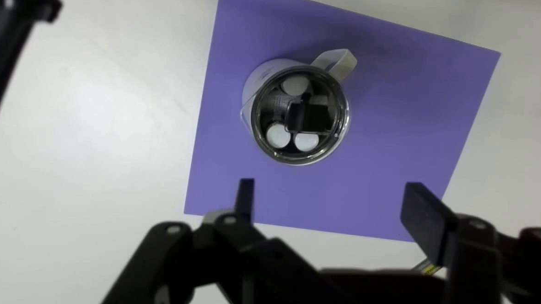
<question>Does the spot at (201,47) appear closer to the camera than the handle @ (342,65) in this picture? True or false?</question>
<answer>False</answer>
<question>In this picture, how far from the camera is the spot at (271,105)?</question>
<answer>29.7 cm</answer>
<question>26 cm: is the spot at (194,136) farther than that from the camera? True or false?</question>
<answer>True</answer>
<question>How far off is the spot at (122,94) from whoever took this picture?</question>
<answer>34.7 cm</answer>
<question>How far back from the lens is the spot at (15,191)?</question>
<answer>36.3 cm</answer>
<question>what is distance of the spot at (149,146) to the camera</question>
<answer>36.9 cm</answer>
